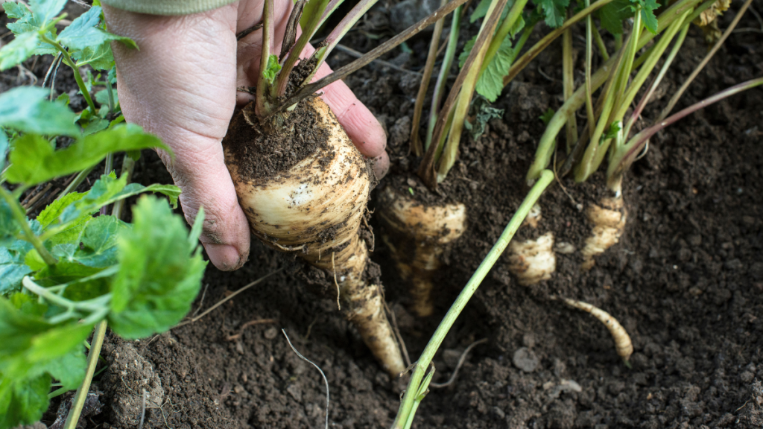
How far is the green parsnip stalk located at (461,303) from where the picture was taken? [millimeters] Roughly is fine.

257

